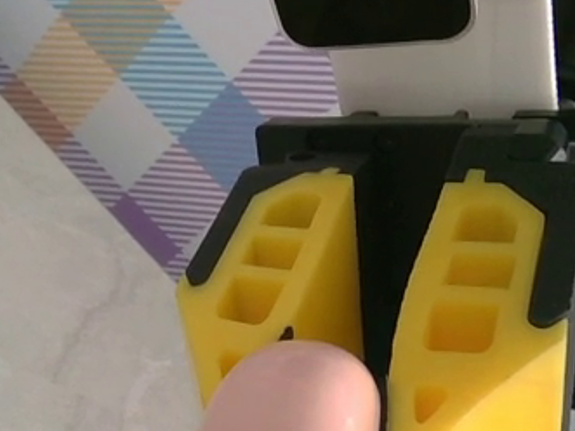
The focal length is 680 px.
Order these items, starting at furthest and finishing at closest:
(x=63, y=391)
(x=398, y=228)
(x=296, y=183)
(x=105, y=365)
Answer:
(x=105, y=365) > (x=63, y=391) > (x=398, y=228) > (x=296, y=183)

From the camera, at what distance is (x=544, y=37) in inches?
5.78

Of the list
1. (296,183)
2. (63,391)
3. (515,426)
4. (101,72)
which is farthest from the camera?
(101,72)

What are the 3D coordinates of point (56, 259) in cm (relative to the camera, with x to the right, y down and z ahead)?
(-19.9, 3.9, 58.5)

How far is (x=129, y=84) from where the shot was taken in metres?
0.73

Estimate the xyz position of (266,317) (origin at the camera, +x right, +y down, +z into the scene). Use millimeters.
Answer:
(-3, 17, 113)

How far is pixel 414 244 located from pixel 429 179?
1.7 centimetres

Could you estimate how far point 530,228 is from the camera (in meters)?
0.11

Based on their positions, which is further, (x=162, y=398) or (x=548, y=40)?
(x=162, y=398)

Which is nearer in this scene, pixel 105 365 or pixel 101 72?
pixel 105 365

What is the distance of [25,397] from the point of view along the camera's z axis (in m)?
0.47

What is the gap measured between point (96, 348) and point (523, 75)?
0.47 meters

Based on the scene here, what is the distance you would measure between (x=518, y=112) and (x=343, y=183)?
0.160ft

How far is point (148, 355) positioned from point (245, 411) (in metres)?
0.54

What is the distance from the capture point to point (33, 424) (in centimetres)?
45.8

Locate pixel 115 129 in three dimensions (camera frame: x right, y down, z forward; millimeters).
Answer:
(-186, -92, 748)

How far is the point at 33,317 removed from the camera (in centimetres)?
52.3

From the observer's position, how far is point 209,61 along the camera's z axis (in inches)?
27.62

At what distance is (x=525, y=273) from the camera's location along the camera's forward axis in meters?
0.11

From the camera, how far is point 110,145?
2.475 feet

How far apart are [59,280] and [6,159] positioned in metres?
0.14

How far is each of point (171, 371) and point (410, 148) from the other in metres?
0.49

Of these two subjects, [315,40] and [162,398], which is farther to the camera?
[162,398]
